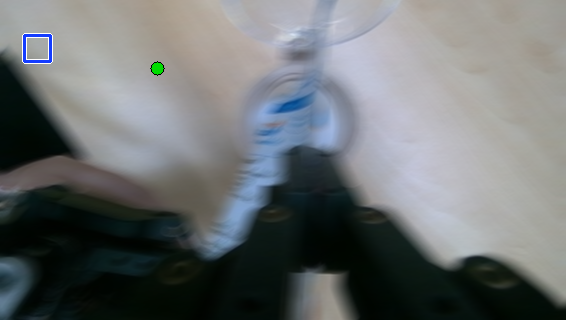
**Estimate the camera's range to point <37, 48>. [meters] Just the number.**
0.274

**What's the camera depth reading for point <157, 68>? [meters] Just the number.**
0.277

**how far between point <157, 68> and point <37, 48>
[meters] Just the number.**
0.114

